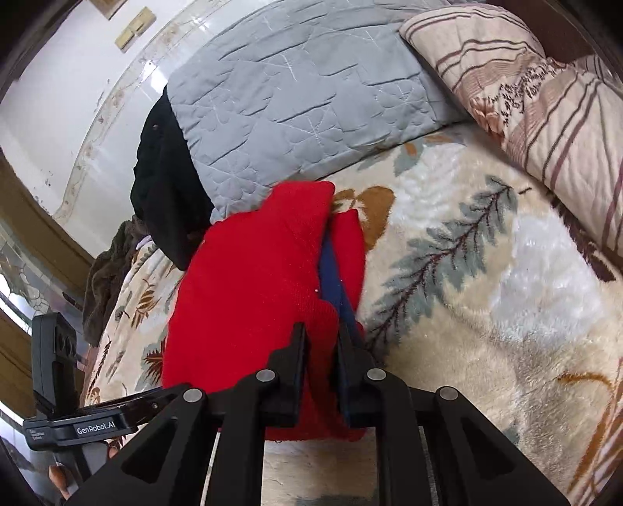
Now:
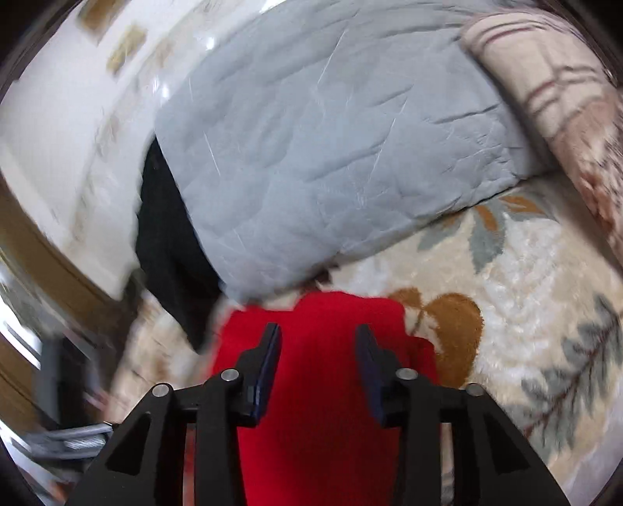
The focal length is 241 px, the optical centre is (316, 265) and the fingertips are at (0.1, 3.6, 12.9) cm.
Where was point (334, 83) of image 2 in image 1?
[304, 61]
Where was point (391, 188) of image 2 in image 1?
[336, 126]
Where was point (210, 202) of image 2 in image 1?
[208, 139]
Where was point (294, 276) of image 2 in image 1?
[266, 191]
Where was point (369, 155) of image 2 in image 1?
[323, 105]
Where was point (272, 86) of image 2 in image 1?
[262, 61]
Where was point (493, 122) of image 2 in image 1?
[415, 84]
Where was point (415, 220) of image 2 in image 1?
[354, 149]
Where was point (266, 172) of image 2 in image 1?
[252, 117]
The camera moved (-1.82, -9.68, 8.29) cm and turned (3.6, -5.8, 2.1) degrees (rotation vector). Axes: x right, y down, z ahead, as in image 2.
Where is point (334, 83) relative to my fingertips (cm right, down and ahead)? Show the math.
Same point in image 1: (304, 61)
Lens distortion: too large to triangulate
Estimated depth ≈ 18.6 cm
Right of the camera ≈ 1.8 cm
Down from the camera ≈ -18.0 cm
Offset = (right, down, depth) − fingertips = (1.8, -18.0, 18.6) − (0.1, 3.6, 12.9) = (1.7, -21.6, 5.7) cm
Is that point where the fingertips would close? no
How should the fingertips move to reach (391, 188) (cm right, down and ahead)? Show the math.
Same point in image 1: (336, 126)
Lens distortion: too large to triangulate
Estimated depth ≈ 20.0 cm
Right of the camera ≈ 6.7 cm
Down from the camera ≈ -6.9 cm
Offset = (right, down, depth) − fingertips = (6.7, -6.9, 20.0) − (0.1, 3.6, 12.9) = (6.6, -10.5, 7.1) cm
Is that point where the fingertips would close? no
